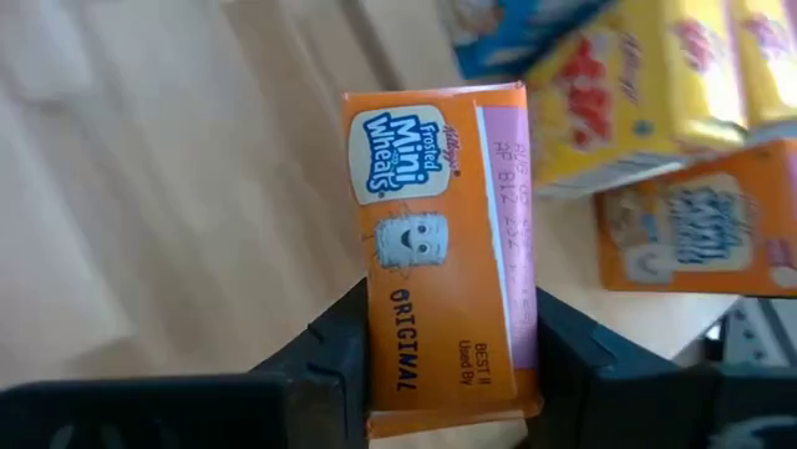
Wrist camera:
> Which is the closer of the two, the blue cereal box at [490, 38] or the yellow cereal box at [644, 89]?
yellow cereal box
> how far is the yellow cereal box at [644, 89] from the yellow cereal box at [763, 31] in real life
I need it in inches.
2.5
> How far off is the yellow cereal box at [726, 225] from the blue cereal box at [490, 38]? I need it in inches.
6.4
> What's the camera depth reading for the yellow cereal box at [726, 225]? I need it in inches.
8.0
